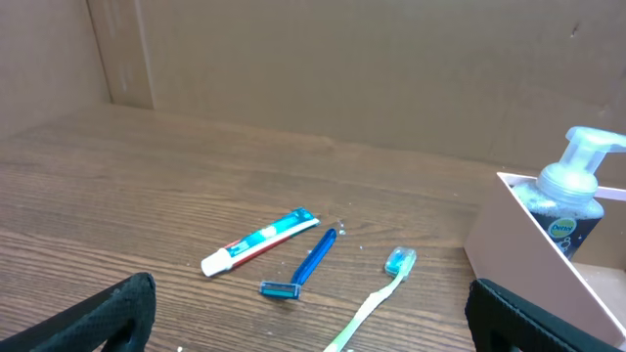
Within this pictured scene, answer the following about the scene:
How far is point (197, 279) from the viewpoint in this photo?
29.8cm

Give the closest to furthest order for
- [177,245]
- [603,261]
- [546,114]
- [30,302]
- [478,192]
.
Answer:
[30,302] < [177,245] < [603,261] < [478,192] < [546,114]

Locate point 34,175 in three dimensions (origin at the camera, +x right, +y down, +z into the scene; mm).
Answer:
(-371, -2, 415)

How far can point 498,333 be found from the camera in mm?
81

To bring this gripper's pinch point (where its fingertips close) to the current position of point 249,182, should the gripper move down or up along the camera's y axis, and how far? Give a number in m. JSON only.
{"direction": "up", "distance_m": 0.026}

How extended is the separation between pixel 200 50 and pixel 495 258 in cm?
56.2

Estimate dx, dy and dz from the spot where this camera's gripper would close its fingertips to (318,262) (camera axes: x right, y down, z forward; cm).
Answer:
(0.5, 5.5, 23.6)

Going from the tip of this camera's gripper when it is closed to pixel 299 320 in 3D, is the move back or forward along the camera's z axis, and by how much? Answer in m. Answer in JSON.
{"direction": "forward", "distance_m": 0.177}

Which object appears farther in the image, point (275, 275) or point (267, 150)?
point (267, 150)

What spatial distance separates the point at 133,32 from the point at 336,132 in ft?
1.374

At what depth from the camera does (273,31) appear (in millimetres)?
537

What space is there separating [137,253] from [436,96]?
19.77 inches

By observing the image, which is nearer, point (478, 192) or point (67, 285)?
point (67, 285)

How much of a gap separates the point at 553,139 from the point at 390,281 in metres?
0.449

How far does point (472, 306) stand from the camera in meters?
0.093

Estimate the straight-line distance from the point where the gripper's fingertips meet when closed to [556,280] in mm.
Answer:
214

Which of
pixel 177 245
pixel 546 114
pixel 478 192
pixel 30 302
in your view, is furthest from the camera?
pixel 546 114

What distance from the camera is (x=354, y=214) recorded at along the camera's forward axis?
0.413 m

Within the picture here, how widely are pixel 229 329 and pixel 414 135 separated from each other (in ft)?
1.529

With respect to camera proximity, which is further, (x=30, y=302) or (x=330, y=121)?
(x=330, y=121)

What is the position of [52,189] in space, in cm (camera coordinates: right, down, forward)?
(-33.0, 1.5, 39.4)

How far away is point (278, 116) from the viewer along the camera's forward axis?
61.6 centimetres

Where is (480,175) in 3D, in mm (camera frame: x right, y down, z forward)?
(286, -3, 545)

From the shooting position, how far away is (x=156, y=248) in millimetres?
326

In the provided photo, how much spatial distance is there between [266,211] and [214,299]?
0.138 m

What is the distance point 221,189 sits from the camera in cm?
43.2

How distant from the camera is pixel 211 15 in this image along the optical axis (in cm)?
53.9
